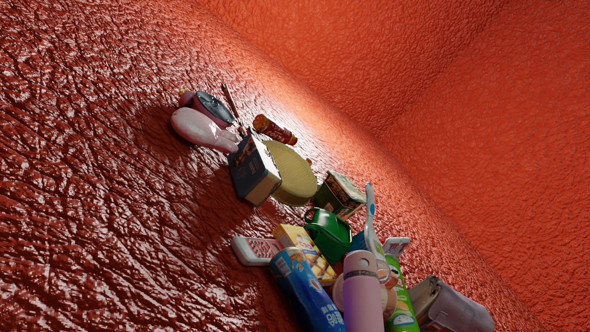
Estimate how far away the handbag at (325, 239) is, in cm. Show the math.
Opposite edges: (307, 210), (341, 259)
Physical size ≈ 13.8 cm
Size in pixels = √((341 - 307)² + (259 - 210)²) = 60 px
Focal length ≈ 420 px
Depth = focal length · physical size / size in pixels = 420 · 13.8 / 60 = 96.6 cm
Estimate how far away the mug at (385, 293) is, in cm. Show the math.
Opposite edges: (332, 295), (396, 295)
Physical size ≈ 12.6 cm
Size in pixels = 396 - 332 = 64 px
Depth = focal length · physical size / size in pixels = 420 · 12.6 / 64 = 82.7 cm
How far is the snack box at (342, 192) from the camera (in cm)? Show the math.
Opposite edges: (322, 184), (364, 206)
Physical size ≈ 13.2 cm
Size in pixels = √((364 - 322)² + (206 - 184)²) = 47 px
Depth = focal length · physical size / size in pixels = 420 · 13.2 / 47 = 118.0 cm
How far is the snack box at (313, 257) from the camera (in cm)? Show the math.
Opposite edges: (280, 224), (335, 280)
Physical size ≈ 15.7 cm
Size in pixels = √((335 - 280)² + (280 - 224)²) = 78 px
Depth = focal length · physical size / size in pixels = 420 · 15.7 / 78 = 84.5 cm
